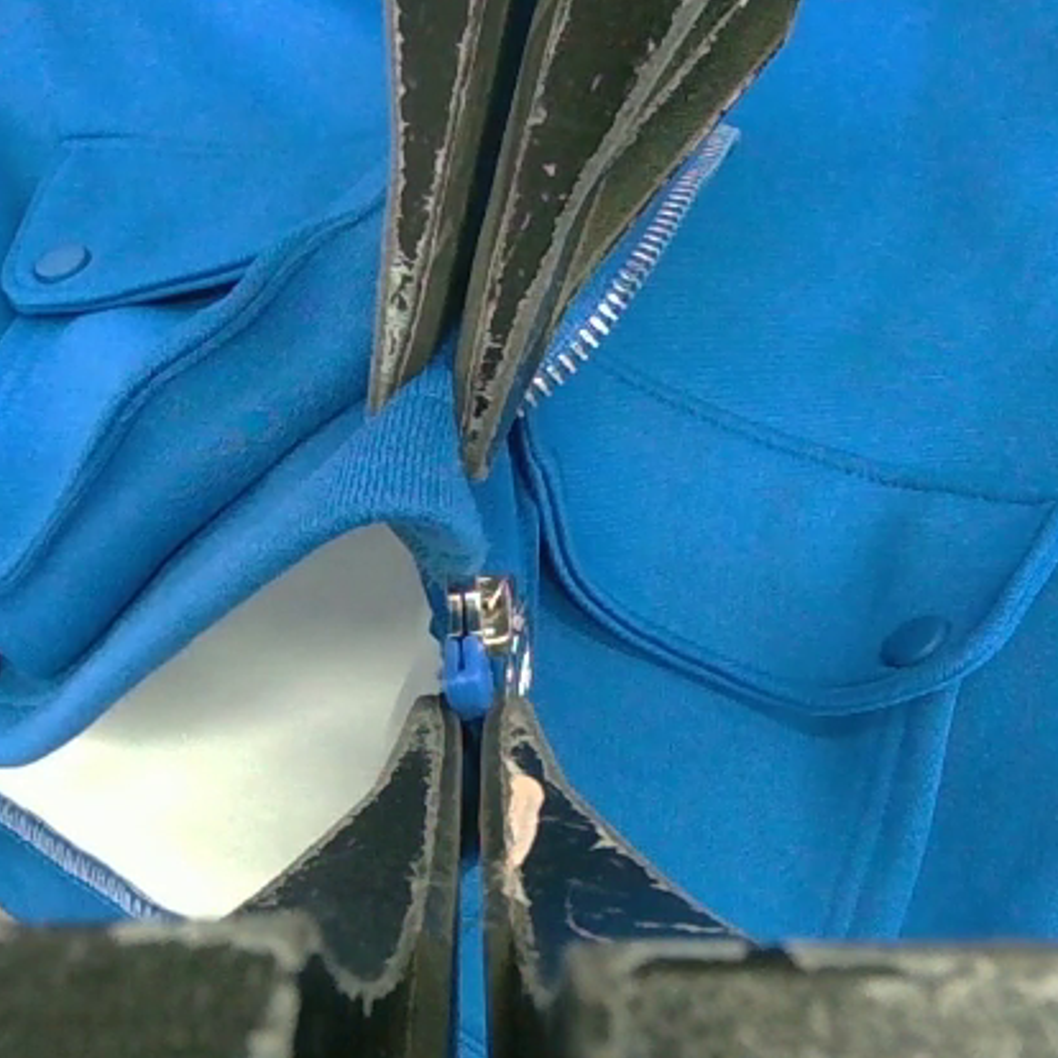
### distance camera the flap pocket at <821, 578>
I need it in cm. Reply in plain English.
Seen from the camera, the flap pocket at <821, 578> lies at a depth of 27.9 centimeters.

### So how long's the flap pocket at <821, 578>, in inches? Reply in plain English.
Physically, the flap pocket at <821, 578> is about 4.8 inches in length.

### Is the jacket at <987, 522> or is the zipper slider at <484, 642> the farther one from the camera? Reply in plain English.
Depth comparison of the jacket at <987, 522> and the zipper slider at <484, 642>: the farther is the jacket.

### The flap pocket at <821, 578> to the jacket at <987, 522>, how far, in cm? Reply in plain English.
Measured point to point, the flap pocket at <821, 578> and the jacket at <987, 522> are 4.1 centimeters apart.

